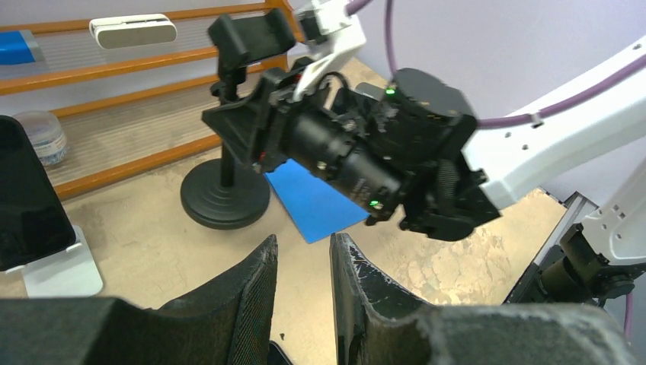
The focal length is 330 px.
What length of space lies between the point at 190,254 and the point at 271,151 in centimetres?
23.6

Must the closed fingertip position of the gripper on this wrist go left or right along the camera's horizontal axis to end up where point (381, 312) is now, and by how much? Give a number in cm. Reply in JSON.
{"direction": "right", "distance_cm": 1.9}

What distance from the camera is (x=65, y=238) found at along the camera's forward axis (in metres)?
0.358

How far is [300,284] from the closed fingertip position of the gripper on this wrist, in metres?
0.316

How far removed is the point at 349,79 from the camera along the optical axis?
2.724 feet

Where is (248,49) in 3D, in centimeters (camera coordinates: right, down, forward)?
(-6.7, -11.5, 27.5)

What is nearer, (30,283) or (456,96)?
(456,96)

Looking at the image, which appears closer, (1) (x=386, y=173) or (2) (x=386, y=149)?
(2) (x=386, y=149)

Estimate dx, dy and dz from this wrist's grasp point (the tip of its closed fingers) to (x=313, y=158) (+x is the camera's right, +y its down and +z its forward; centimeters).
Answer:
(-0.4, -4.8, 12.9)

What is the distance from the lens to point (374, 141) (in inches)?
9.46

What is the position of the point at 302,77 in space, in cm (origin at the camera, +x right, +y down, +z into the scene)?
(-2.0, -8.5, 25.7)

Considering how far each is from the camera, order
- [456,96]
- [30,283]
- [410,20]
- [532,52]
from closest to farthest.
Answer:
[456,96], [30,283], [532,52], [410,20]

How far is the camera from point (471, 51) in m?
0.735

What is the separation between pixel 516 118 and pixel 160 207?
45.8 centimetres

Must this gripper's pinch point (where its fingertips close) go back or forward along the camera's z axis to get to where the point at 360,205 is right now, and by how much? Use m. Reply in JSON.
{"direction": "forward", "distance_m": 0.133}

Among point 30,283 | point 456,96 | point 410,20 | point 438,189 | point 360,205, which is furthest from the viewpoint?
point 410,20

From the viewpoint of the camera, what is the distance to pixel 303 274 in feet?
1.492

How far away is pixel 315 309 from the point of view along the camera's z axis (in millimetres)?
425

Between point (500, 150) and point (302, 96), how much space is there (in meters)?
0.165

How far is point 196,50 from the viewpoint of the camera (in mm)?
487

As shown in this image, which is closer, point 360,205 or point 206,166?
point 360,205

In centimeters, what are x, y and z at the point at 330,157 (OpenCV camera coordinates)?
(0.3, -2.4, 27.0)

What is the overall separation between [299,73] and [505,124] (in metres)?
0.174

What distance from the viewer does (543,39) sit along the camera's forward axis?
62.7cm

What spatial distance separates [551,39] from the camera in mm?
619

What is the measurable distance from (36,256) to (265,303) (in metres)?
0.388

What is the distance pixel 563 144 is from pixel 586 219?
0.245 metres
